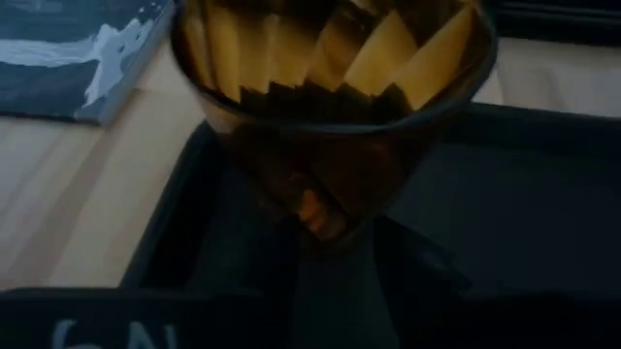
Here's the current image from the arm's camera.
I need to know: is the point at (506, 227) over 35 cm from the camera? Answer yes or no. No
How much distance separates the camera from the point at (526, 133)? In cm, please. Depth: 19.5 cm.
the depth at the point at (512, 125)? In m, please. Approximately 0.194 m.
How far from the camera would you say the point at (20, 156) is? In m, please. Maybe 0.201 m.
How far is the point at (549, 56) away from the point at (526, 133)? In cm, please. Best guess: 11.4 cm.
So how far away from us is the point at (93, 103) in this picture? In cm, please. I'd say 21.8 cm.
